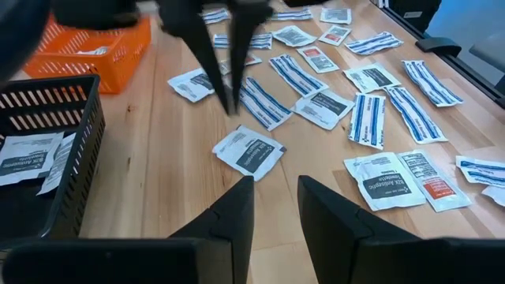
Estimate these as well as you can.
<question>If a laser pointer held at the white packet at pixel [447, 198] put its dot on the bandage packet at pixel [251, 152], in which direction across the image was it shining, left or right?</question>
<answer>left</answer>
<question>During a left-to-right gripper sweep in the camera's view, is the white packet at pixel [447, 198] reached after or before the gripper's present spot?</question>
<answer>after</answer>
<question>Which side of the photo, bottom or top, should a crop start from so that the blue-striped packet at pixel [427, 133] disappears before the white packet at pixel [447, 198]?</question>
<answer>top</answer>
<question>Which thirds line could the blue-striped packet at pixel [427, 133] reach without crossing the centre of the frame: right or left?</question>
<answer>right</answer>
